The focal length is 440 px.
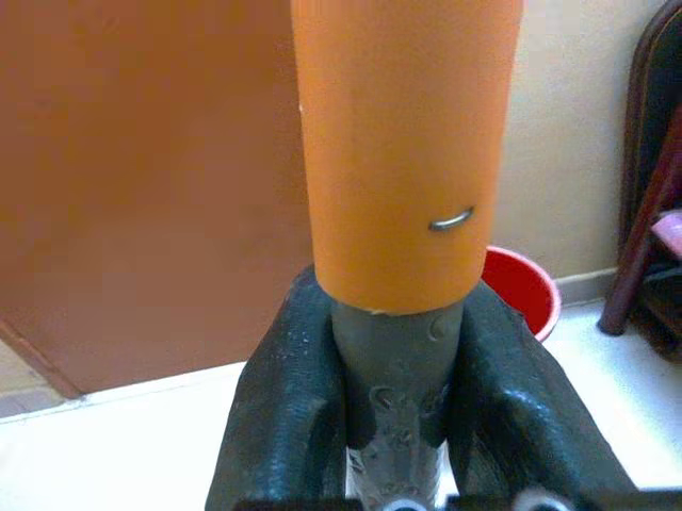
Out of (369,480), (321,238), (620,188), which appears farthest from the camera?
(620,188)

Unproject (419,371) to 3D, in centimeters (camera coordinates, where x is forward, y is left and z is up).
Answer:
(6.4, -1.1, -1.8)

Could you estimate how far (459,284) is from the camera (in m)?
0.06

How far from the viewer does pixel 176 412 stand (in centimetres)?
95.5

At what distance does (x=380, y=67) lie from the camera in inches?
2.07

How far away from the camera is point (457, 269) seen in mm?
58

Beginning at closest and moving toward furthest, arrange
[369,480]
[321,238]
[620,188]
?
[321,238] → [369,480] → [620,188]

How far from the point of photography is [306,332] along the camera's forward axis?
6.7 centimetres

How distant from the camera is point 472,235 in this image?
0.06m

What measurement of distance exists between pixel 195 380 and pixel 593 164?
963 mm

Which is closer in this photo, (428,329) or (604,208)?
(428,329)

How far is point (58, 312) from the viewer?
0.91 m

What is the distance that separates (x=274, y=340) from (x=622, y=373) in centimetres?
102.4

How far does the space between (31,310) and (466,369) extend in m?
1.07

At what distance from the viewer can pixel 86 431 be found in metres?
0.95

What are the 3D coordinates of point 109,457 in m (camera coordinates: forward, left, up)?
(0.899, 0.495, -0.430)

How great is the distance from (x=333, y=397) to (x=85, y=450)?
110.2 centimetres

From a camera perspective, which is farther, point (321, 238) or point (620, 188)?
point (620, 188)

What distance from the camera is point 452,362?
2.66 inches

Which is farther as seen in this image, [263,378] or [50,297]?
[50,297]

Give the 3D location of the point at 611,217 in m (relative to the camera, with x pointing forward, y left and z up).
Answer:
(0.884, -0.550, 0.073)

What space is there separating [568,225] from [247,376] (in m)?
0.95

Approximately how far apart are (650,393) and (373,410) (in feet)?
3.29
